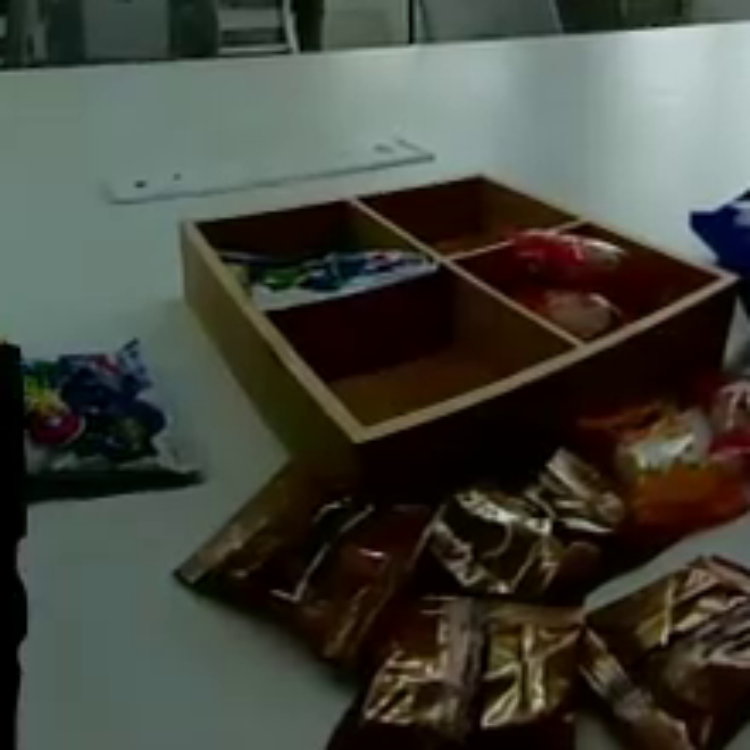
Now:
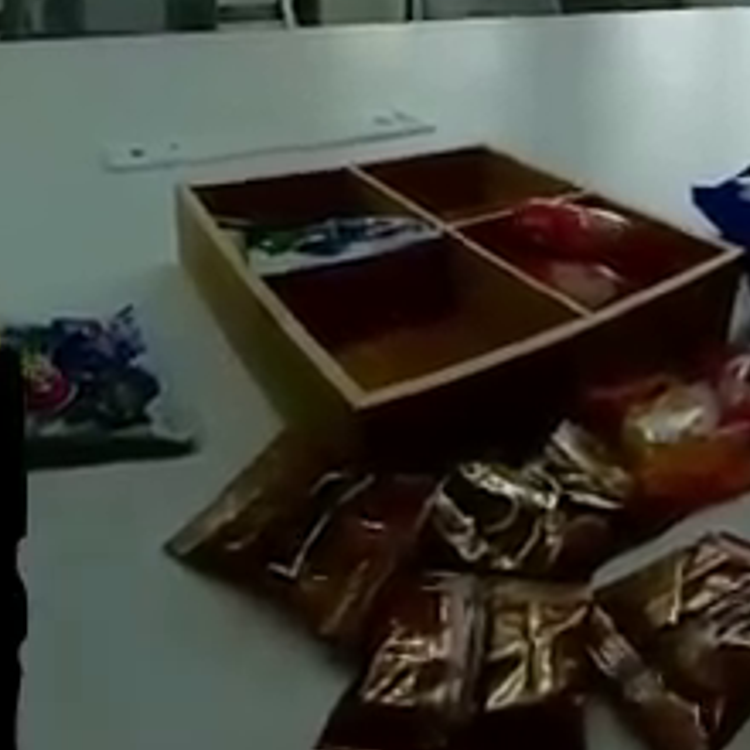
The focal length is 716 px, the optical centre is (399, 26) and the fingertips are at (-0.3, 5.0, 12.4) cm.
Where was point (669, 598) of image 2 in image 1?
[659, 620]
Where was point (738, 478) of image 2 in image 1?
[728, 505]
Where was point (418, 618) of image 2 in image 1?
[416, 640]
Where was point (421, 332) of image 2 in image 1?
[418, 366]
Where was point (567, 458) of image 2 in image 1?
[562, 485]
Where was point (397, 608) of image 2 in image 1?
[396, 631]
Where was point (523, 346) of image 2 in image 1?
[518, 378]
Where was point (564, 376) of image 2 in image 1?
[558, 407]
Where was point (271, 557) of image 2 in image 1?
[274, 583]
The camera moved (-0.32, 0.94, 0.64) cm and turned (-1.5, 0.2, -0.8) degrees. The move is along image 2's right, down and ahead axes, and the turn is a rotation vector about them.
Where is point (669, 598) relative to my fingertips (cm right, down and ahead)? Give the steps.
In image 1: (659, 620)
Lens distortion: significant, but it mostly cancels in the depth
With the camera's turn undone = (659, 620) rotated by (1.5, -0.2, 0.8) degrees = (643, 592)
Disparity in x = 643 - 669 = -26 px
Pixels from centre = 643 - 399 = 244 px
Depth = (focal length · move right - pixels from centre · move ahead) / disparity = (716 · (-0.32) - 244 · 0.64) / (-26) = (-229.12 - 156.16) / (-26) = -385.28 / (-26) = 14.8 cm
Right of the camera ≈ 7.9 cm
Down from the camera ≈ 16.7 cm
From the fingertips = (right, down, depth) - fingertips = (7.9, 16.7, 14.8) - (-0.3, 5.0, 12.4) = (8.2, 11.7, 2.4) cm
Would the fingertips close on that exact spot? no
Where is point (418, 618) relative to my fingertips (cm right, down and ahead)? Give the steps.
In image 1: (416, 640)
Lens distortion: too large to triangulate
Depth ≈ 13.7 cm
Right of the camera ≈ 0.5 cm
Down from the camera ≈ 15.2 cm
From the fingertips = (right, down, depth) - fingertips = (0.5, 15.2, 13.7) - (-0.3, 5.0, 12.4) = (0.8, 10.2, 1.3) cm
Would the fingertips close on that exact spot? no
